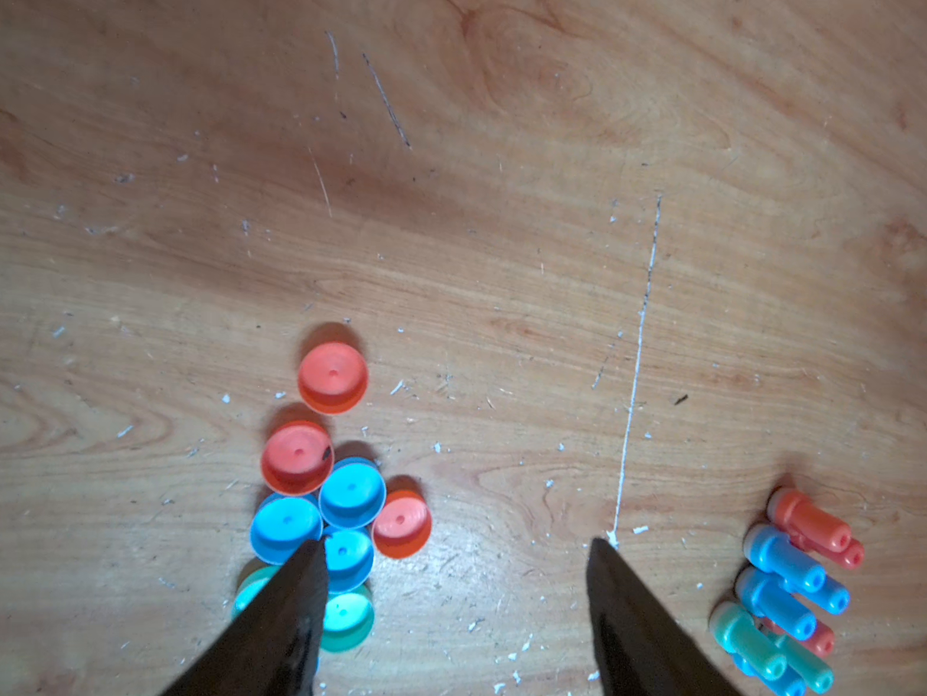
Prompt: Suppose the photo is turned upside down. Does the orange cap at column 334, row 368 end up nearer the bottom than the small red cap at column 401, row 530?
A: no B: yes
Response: B

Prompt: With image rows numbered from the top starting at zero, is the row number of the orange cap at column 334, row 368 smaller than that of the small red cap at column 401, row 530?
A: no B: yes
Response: B

